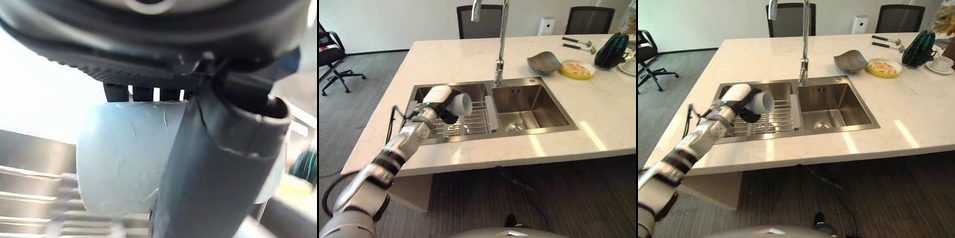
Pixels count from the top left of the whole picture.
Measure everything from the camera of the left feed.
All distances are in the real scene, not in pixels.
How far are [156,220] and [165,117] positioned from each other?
53 mm

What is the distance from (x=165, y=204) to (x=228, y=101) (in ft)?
0.17

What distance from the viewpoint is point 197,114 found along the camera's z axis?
61 mm

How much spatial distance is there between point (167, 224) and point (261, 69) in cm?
7.4

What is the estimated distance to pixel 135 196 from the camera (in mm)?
91

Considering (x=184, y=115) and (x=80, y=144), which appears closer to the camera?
(x=184, y=115)

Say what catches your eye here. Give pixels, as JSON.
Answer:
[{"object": "cup", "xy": [122, 156]}]

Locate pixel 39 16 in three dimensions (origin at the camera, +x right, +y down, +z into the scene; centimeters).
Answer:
(-3.2, -2.7, 5.1)

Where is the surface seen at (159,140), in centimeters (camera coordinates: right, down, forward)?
(0.1, 1.2, 9.4)

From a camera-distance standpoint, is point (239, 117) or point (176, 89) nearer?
point (239, 117)

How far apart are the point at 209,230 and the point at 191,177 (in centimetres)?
3.7

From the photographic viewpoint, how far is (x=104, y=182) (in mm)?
92

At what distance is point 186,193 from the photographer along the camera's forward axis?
0.07 metres

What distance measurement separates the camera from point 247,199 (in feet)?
0.22

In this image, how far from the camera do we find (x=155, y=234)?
0.278ft

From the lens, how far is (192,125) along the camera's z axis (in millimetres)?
63

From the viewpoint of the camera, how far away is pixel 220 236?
0.08 m

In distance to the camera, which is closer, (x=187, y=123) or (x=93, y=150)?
(x=187, y=123)
